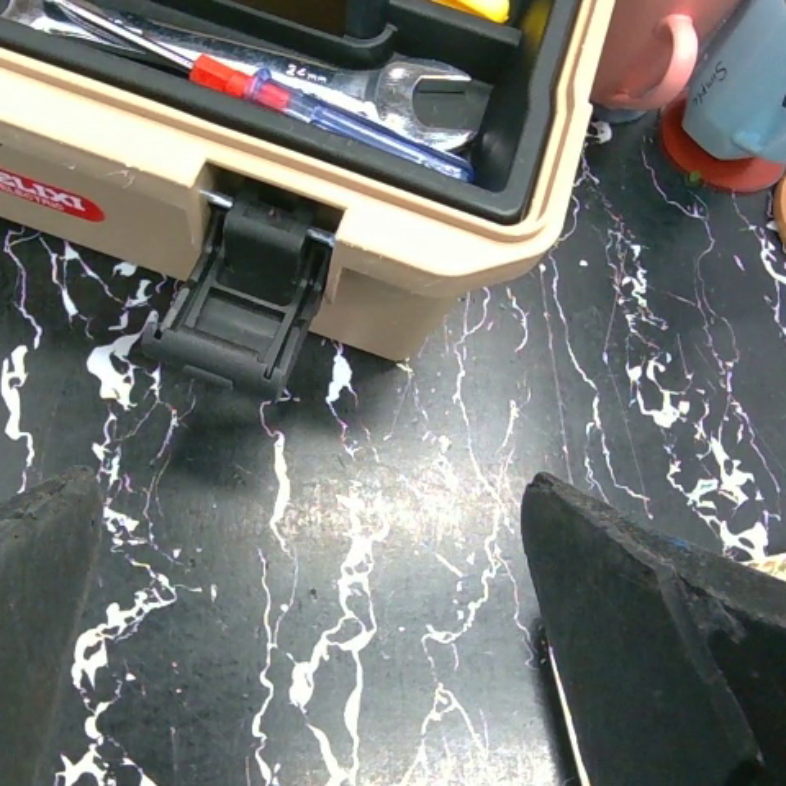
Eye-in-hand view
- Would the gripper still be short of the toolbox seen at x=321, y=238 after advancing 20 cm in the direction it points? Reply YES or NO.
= NO
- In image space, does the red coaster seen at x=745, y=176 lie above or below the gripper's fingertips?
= above
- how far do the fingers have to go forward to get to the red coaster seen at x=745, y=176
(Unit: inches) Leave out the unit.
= 12.7
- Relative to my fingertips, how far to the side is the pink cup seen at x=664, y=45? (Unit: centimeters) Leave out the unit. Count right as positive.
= 18.7
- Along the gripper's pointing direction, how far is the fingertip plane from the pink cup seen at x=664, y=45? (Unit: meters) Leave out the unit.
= 0.308
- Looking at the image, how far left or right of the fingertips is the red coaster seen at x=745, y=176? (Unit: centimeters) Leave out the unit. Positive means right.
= 27.8
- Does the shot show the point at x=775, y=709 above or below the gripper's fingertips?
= below
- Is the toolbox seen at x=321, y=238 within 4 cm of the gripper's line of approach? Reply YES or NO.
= YES
